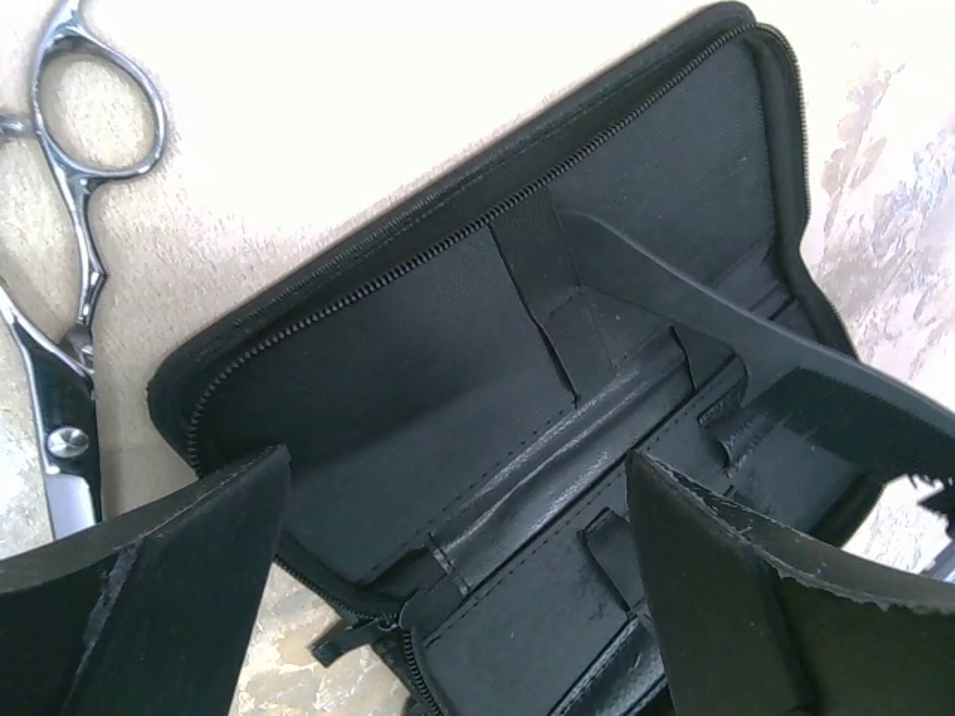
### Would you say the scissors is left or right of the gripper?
left

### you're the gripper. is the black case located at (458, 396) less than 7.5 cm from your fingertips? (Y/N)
Y

